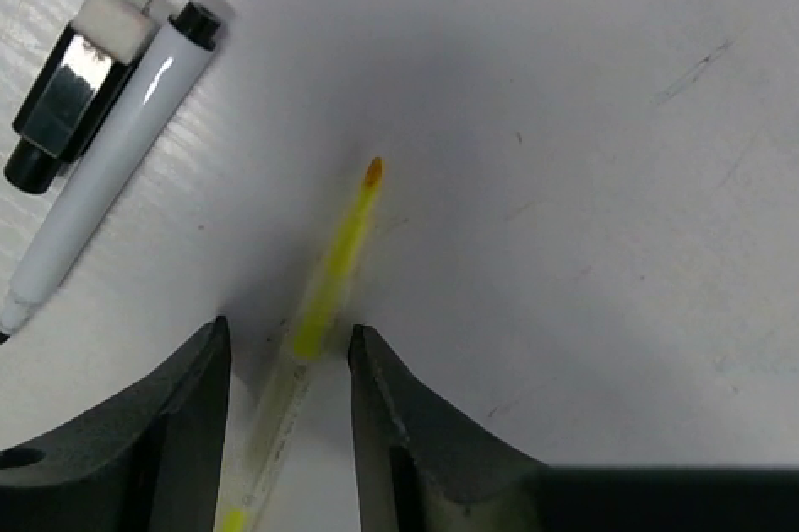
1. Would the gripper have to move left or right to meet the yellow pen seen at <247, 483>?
Left
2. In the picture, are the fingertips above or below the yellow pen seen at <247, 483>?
Above
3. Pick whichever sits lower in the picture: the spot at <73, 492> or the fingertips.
The spot at <73, 492>
